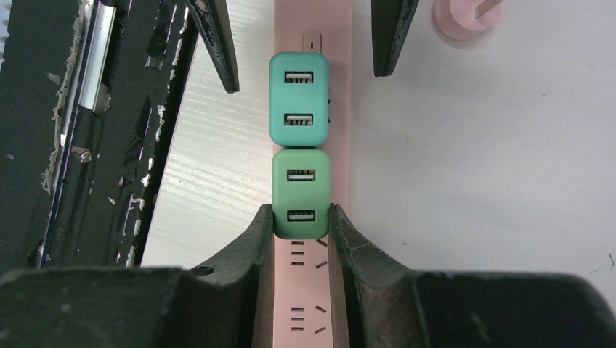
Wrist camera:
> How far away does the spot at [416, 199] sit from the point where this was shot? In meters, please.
0.210 meters or so.
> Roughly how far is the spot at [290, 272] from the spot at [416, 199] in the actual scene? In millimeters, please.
approx 96 millimeters
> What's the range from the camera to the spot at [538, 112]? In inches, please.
Maybe 7.9 inches.
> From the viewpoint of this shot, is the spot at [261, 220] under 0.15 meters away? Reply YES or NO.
YES
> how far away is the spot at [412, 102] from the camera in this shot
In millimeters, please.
That's 204 millimeters.
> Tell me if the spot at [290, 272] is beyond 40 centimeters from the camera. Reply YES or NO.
NO
